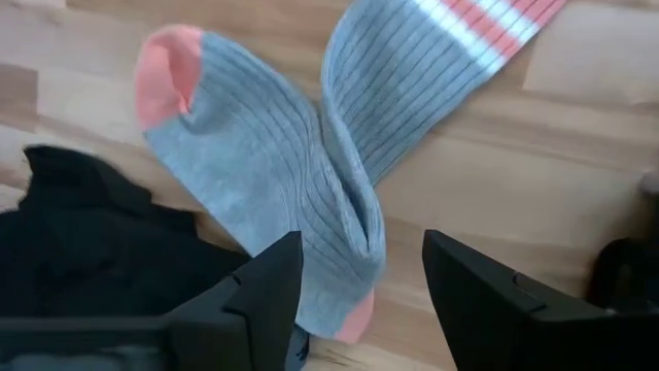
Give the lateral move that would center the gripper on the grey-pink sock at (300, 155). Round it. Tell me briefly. Probably 3 cm to the left.
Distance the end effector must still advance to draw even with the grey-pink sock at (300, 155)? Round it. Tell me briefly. The grey-pink sock at (300, 155) is 7 cm ahead.
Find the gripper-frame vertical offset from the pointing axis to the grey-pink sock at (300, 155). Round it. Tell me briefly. Go 1 cm up.
